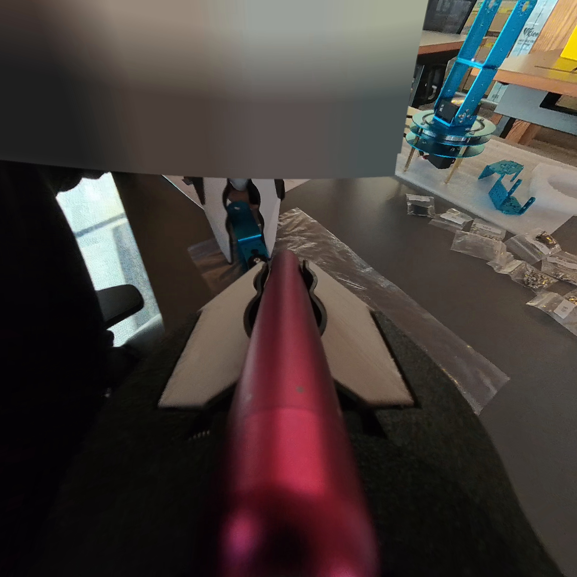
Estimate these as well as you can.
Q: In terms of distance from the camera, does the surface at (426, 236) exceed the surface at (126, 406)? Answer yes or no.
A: yes
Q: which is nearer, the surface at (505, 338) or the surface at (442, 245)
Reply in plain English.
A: Between the surface at (442, 245) and the surface at (505, 338), the nearer to the camera turns out to be the surface at (505, 338).
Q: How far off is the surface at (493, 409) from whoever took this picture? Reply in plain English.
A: The camera sees the surface at (493, 409) at a depth of 7.7 inches.
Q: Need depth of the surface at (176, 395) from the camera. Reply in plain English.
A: The range from the camera to the surface at (176, 395) is 2.6 inches.
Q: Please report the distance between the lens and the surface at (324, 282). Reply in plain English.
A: The surface at (324, 282) lies at roughly 4.4 inches from the camera.
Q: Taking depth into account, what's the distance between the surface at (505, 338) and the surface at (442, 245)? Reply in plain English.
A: The straight-line distance between the surface at (505, 338) and the surface at (442, 245) is 5.3 inches.
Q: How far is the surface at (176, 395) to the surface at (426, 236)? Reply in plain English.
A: The real-world distance between the surface at (176, 395) and the surface at (426, 236) is approximately 14.0 inches.
